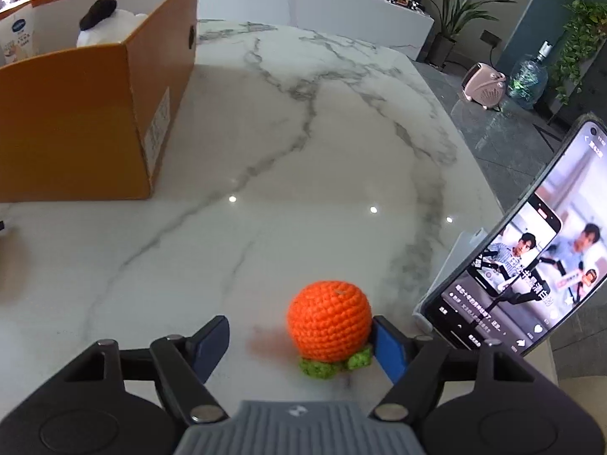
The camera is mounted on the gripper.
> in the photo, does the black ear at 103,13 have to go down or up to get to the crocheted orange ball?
Down
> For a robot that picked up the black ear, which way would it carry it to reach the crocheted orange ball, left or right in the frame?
Right
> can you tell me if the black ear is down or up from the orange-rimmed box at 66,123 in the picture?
Up
